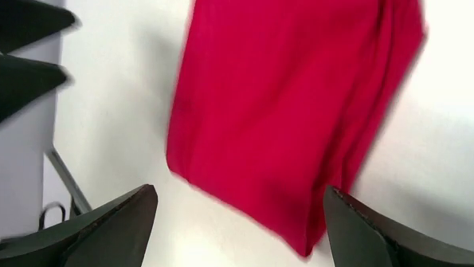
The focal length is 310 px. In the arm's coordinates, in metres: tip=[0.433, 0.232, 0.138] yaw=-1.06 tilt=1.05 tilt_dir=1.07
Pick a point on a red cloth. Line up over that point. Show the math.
Red cloth: pixel (297, 59)
Where the gripper would land: (336, 175)
Offset right in the image ≈ -0.035 m
Offset up in the image ≈ 0.086 m
Image right, in the arm's axes = (cos(yaw), sin(yaw)) = (cos(-1.06), sin(-1.06)) = (0.489, -0.872)
Image up, in the arm's axes = (-sin(yaw), cos(yaw)) = (0.872, 0.489)
Move = offset right · image right + offset up · image up = -0.035 · (0.489, -0.872) + 0.086 · (0.872, 0.489) = (0.058, 0.073) m
New position = tip + move = (0.433, 0.232) + (0.058, 0.073) = (0.491, 0.305) m
Length of the move = √(0.058² + 0.073²) = 0.093 m
Already lined up (within 0.02 m)? 0.093 ≥ 0.02, so no
